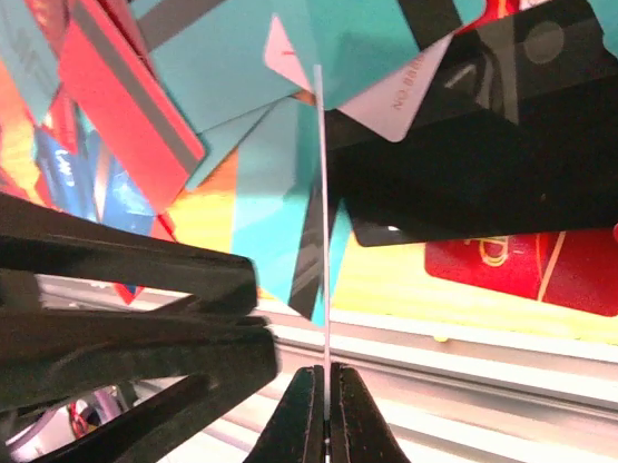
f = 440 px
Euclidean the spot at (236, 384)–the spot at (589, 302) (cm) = 9
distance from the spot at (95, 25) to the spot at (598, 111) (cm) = 19
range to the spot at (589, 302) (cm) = 11
